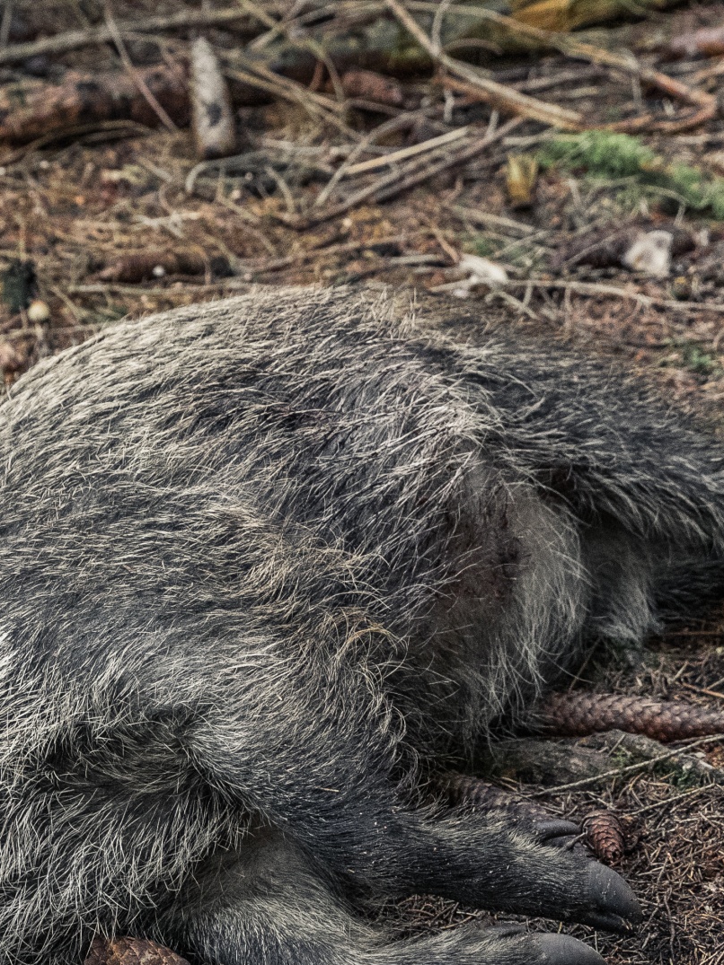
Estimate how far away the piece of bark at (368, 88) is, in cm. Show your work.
Opposite edges: (340, 80), (404, 93)
Physical size ≈ 31.1 cm
Size in pixels = √((404 - 340)² + (93 - 80)²) = 65 px
Focal length ≈ 1440 px
Depth = focal length × physical size / size in pixels = 1440 × 31.1 / 65 = 689.0 cm
